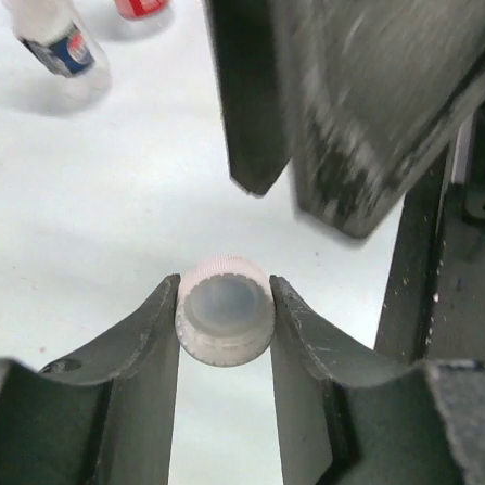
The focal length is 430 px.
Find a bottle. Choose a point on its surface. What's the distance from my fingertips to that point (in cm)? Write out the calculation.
Where the fingertips would meet: pixel (227, 288), depth ≈ 14.9 cm
Bottle: pixel (49, 27), depth ≈ 37.3 cm
Forward = object depth - fingertip depth = 37.3 - 14.9 = 22.4 cm
Right of the fingertips ≈ -16.1 cm
Down from the fingertips ≈ -20.4 cm
Distance = √(forward² + right² + down²) = √(22.4² + (-16.1)² + (-20.4)²) = 34.3 cm
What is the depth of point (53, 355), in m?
0.342
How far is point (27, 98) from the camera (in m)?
0.479
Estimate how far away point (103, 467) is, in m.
0.062
